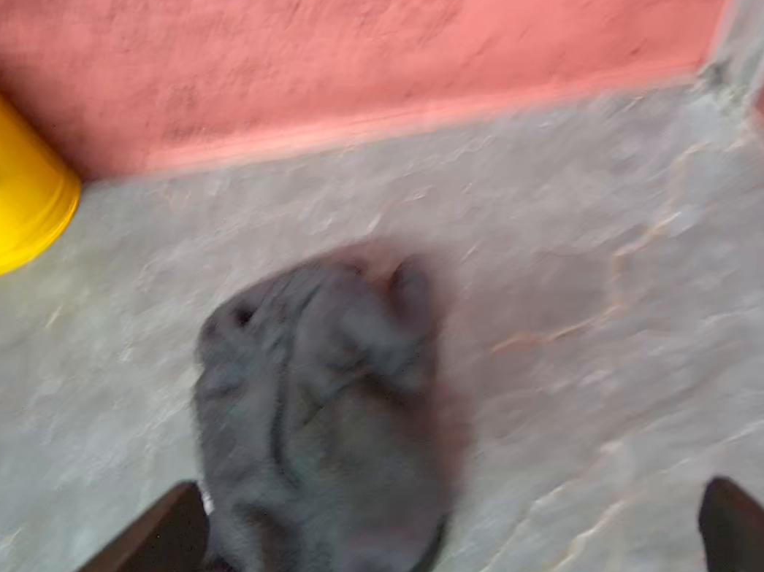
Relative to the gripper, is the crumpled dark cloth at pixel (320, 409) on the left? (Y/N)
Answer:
Y
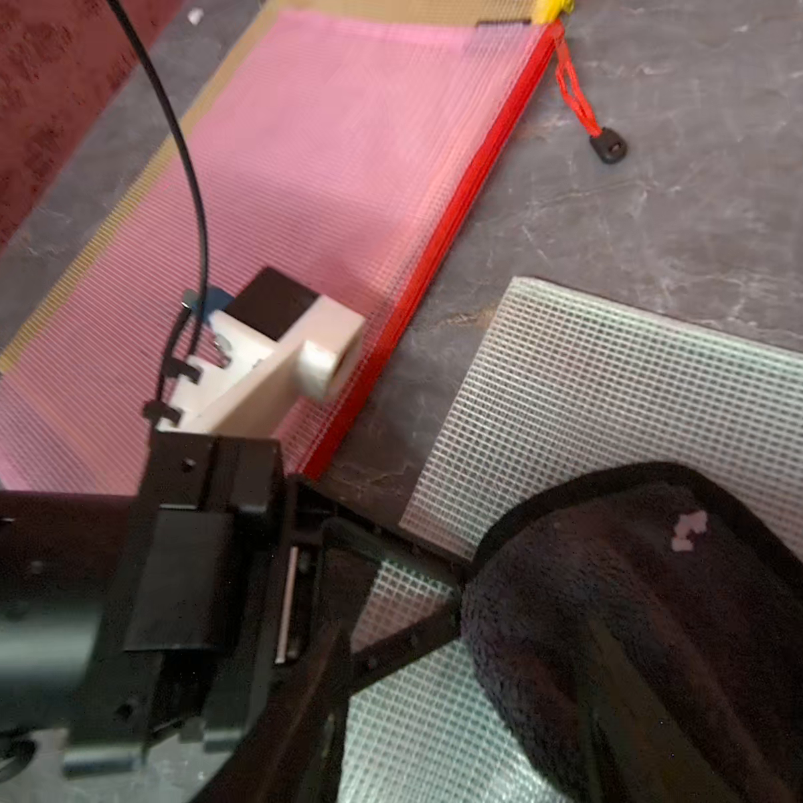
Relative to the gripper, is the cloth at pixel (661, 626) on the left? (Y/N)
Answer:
N
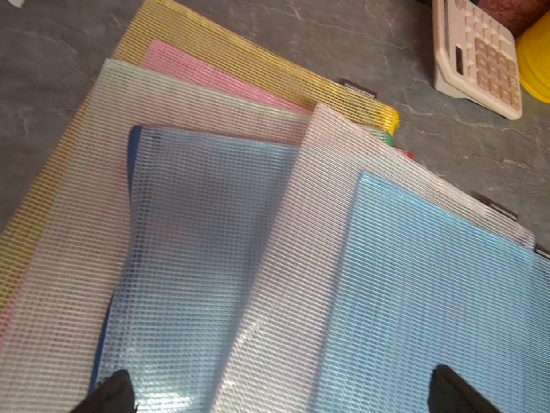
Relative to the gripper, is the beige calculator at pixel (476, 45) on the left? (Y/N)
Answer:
N
